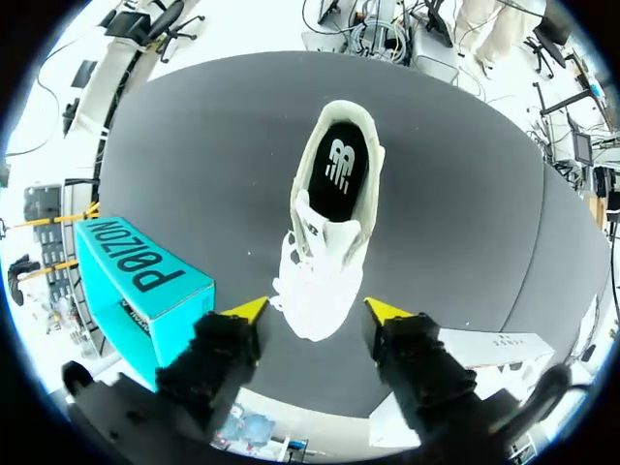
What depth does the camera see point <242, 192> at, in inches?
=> Approx. 11.5 in
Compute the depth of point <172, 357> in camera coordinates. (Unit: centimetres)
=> Approx. 20.9 cm
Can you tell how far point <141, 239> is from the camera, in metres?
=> Approx. 0.327 m
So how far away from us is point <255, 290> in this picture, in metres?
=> Approx. 0.308 m
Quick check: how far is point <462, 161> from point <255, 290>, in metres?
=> Approx. 0.378 m
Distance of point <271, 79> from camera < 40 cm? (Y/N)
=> Y
